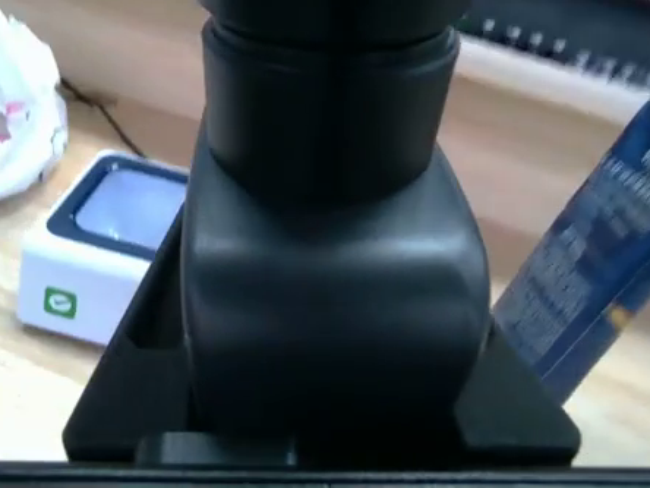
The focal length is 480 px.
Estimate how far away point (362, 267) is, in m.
0.058
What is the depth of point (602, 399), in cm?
34.3
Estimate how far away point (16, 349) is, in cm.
26.1
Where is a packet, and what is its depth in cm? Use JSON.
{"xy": [612, 268], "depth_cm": 21.5}
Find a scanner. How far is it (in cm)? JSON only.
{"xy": [107, 246], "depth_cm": 26.1}
